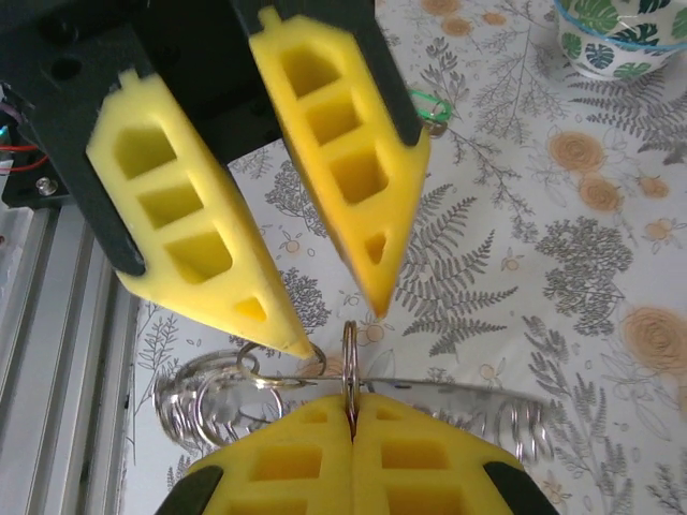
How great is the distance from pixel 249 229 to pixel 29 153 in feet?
1.086

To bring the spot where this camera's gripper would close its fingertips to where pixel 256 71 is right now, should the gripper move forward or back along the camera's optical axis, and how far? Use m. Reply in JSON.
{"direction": "forward", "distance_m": 0.023}

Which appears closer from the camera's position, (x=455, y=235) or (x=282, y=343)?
(x=282, y=343)

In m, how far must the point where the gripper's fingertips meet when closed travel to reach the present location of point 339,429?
0.021

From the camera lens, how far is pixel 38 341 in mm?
258

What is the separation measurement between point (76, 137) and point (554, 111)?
350 millimetres

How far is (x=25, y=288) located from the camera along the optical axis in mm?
276

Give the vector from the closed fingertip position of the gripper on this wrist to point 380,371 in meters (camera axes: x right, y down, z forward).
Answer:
(0.018, 0.030, 0.146)

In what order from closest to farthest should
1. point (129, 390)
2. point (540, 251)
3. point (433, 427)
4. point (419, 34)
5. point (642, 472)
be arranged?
point (433, 427) → point (642, 472) → point (129, 390) → point (540, 251) → point (419, 34)

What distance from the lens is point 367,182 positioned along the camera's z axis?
0.297 ft

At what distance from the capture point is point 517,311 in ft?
0.832

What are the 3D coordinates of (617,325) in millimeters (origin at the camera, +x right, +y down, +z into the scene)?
(161, 41, 246)

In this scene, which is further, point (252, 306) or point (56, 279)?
point (56, 279)

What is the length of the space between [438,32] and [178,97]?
355 mm

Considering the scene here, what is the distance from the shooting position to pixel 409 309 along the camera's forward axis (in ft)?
0.845

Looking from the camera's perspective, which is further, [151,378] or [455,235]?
[455,235]

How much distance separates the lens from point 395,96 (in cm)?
8.5

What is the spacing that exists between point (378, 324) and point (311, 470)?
0.185m

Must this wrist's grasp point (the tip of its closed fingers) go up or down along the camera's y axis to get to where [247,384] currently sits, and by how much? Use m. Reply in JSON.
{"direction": "down", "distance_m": 0.033}

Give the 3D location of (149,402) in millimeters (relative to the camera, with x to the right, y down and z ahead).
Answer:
(-112, 83, 236)

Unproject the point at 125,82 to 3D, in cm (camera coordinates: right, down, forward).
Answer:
(-4.4, -3.5, 8.3)

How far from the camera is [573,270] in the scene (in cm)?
26.5

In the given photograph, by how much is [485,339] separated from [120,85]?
0.729 ft

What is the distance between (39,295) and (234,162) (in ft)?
0.526

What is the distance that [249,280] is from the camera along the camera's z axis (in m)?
0.083

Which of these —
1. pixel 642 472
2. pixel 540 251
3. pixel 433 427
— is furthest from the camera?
pixel 540 251

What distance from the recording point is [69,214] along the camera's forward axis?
0.306 m
